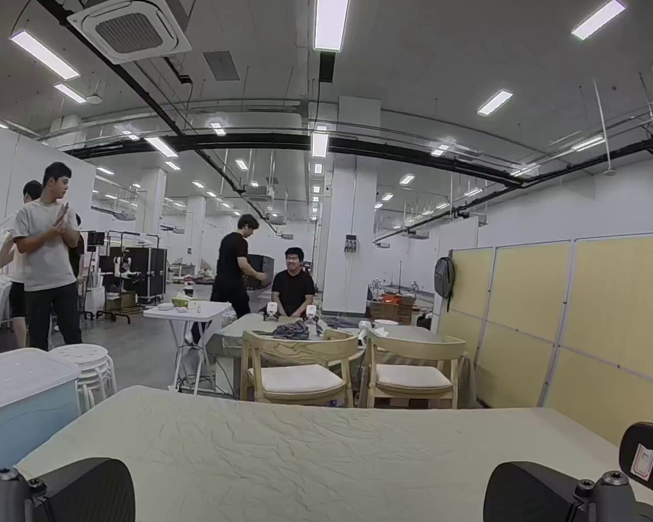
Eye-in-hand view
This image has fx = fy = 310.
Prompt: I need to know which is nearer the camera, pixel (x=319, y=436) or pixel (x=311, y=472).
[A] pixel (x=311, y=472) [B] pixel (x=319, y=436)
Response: [A]

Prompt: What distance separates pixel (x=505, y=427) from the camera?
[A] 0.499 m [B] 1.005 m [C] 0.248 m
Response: [B]

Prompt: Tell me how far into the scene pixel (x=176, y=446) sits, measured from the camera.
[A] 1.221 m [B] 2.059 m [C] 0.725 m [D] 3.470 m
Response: [C]

